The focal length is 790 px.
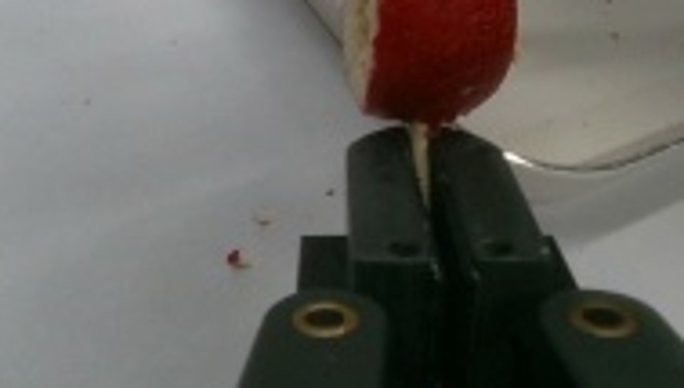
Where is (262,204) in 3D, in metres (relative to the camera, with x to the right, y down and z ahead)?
(-0.016, 0.002, 0.155)

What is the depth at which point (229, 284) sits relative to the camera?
142 millimetres

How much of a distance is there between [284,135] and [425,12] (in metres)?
0.09

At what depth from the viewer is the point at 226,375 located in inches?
5.18

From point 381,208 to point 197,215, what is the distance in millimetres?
73

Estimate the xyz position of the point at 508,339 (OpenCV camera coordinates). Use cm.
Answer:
(1.6, 1.4, 7.5)

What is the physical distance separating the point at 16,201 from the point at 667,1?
0.614 feet

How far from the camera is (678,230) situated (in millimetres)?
175

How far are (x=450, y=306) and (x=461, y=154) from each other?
0.82 inches

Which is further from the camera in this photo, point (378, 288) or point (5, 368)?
point (5, 368)

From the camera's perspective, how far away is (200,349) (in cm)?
13.3

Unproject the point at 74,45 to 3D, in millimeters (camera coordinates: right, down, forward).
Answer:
(-59, -33, 172)

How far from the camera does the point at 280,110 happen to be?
0.17 meters

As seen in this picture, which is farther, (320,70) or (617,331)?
(320,70)

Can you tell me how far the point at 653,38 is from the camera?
216 millimetres

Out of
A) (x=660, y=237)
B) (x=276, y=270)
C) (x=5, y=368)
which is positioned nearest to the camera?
(x=5, y=368)

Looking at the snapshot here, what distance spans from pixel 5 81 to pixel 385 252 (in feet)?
0.38

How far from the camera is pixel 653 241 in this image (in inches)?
6.72

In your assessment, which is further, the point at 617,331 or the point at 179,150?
the point at 179,150

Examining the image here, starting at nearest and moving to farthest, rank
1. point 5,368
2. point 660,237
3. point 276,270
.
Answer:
point 5,368 < point 276,270 < point 660,237

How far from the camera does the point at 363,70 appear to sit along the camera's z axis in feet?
0.30

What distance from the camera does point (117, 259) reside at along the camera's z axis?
5.55 inches

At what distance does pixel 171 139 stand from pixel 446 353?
95mm
